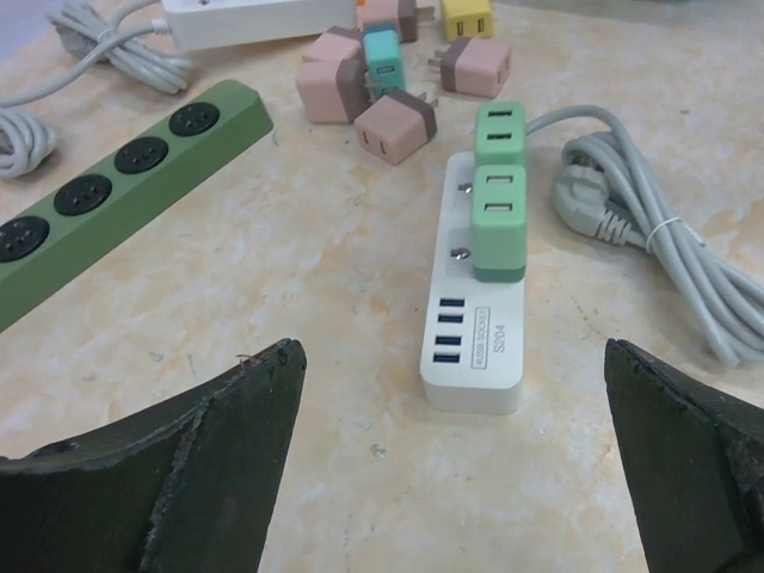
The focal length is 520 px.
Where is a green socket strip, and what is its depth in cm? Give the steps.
Pixel: (34, 253)
Edges: (72, 181), (119, 244)
Span in the image = √((119 - 72)² + (244 - 181)²) = 79 px
Physical span ≈ 5.0 cm
Depth = focal length · physical span / span in the image = 520 · 5.0 / 79 = 32.9 cm
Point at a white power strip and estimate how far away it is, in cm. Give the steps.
Pixel: (474, 331)
Edges: (431, 279), (523, 287)
Span in the image = √((523 - 431)² + (287 - 279)²) = 92 px
Physical span ≈ 4.8 cm
Depth = focal length · physical span / span in the image = 520 · 4.8 / 92 = 27.1 cm
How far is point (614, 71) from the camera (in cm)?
40.9
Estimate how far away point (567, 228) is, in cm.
32.3
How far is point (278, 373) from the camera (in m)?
0.129
